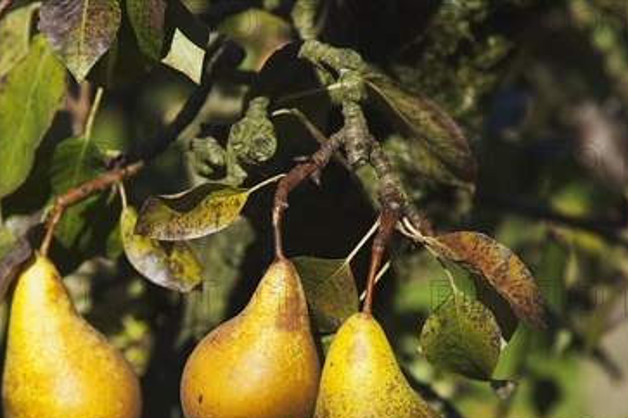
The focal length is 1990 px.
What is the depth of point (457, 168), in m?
0.911
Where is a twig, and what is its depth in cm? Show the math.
Position in the image: (151, 145)
Edge pixels: (40, 249), (241, 50)
Span in the image = sqrt((241 - 40)^2 + (249 - 50)^2) = 283 px
Physical span: about 13.5 cm
Depth = focal length * physical span / span in the image = 1990 * 13.5 / 283 = 94.9 cm
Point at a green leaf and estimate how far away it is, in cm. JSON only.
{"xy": [23, 116], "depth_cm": 95.4}
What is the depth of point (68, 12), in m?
0.860
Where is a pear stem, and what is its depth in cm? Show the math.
Position in the image: (296, 180)
Edge pixels: (275, 256), (338, 132)
Span in the image = sqrt((338 - 275)^2 + (256 - 132)^2) = 139 px
Physical span: about 5.7 cm
Depth = focal length * physical span / span in the image = 1990 * 5.7 / 139 = 81.6 cm
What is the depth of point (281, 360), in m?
0.834
